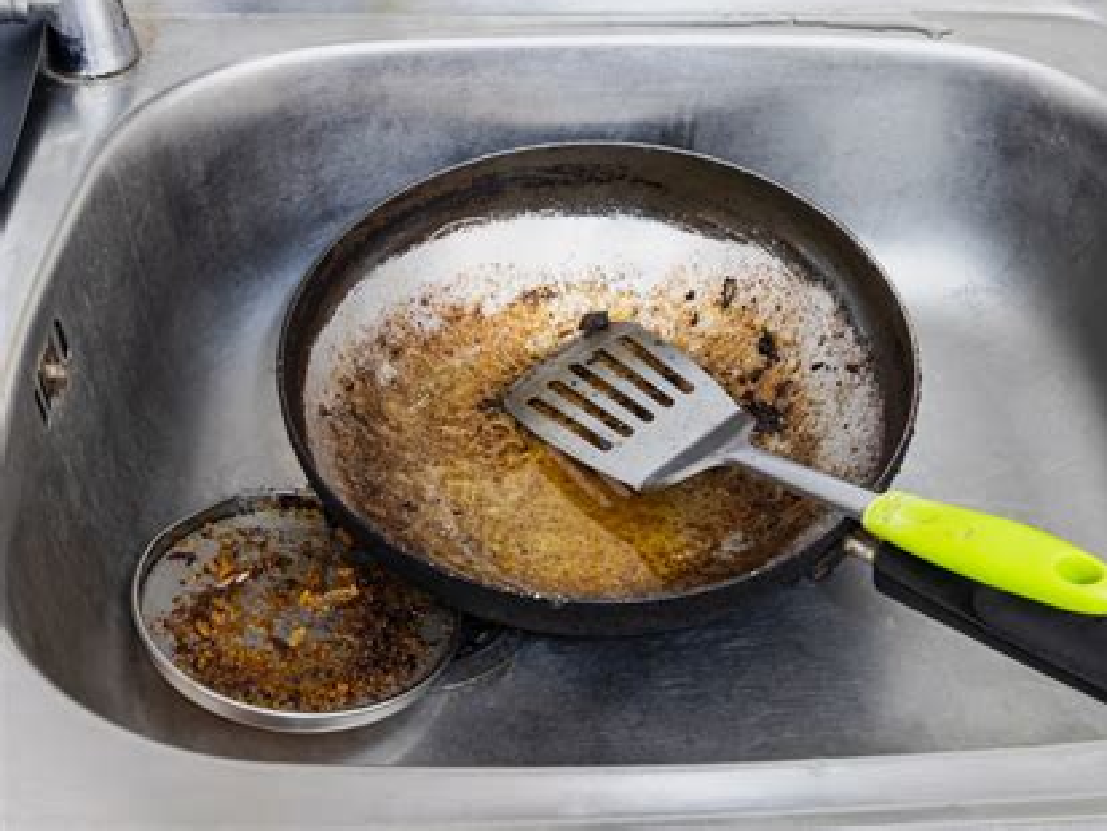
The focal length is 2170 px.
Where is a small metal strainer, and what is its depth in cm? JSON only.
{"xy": [285, 620], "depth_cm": 91.6}
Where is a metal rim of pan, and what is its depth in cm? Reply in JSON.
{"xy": [582, 607], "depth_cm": 83.9}
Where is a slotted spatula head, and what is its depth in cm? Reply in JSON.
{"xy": [628, 408], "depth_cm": 95.8}
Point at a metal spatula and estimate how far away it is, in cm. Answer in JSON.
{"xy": [708, 430], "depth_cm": 94.3}
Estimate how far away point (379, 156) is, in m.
1.061
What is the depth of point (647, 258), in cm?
103.4
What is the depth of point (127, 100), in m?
0.998
